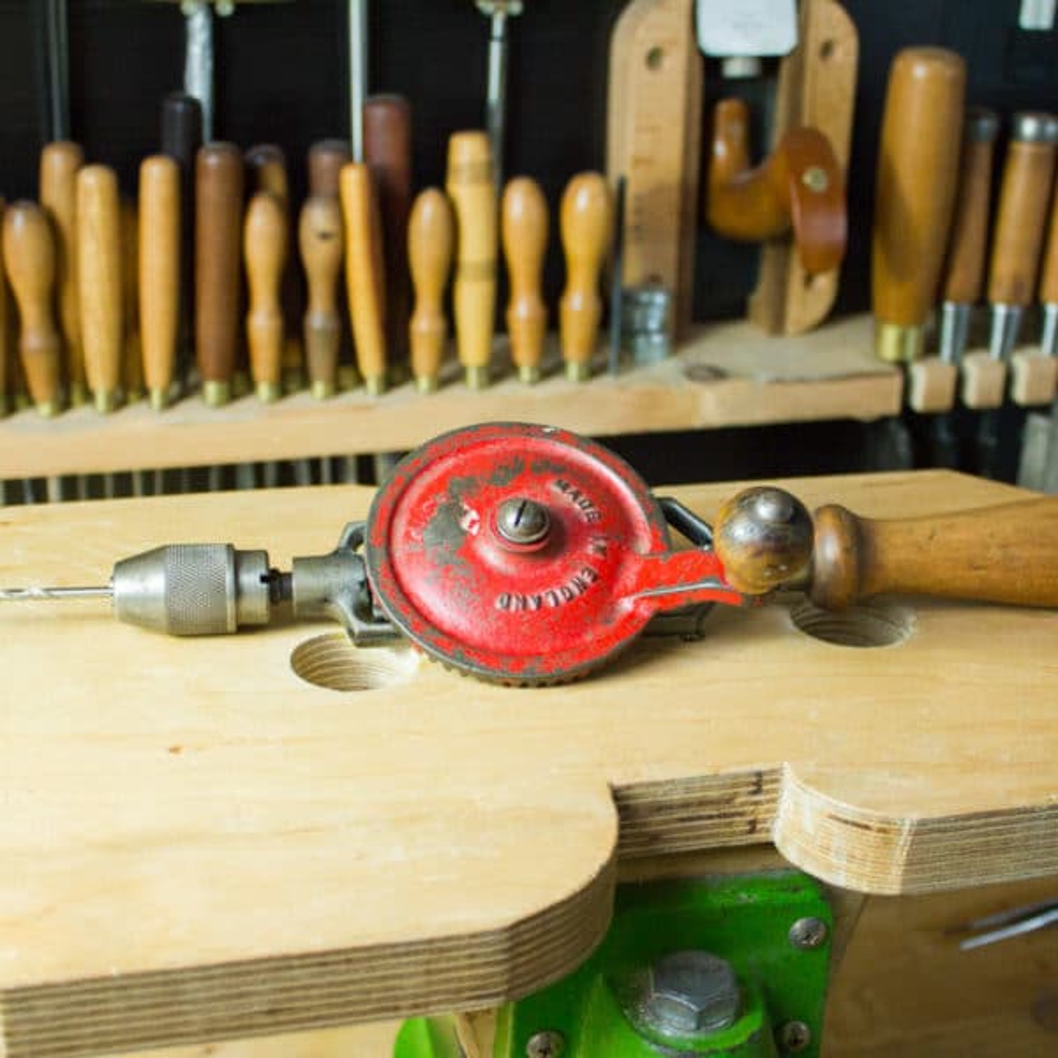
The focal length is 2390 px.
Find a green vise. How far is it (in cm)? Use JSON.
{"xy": [678, 977], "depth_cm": 74.5}
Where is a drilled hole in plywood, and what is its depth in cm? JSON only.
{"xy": [351, 663], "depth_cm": 78.7}
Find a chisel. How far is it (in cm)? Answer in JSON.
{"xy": [429, 283], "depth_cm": 117.2}
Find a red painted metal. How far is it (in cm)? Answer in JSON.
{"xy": [535, 582], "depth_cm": 76.4}
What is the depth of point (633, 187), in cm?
124.0
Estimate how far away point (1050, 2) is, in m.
1.35
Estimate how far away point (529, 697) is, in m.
0.75
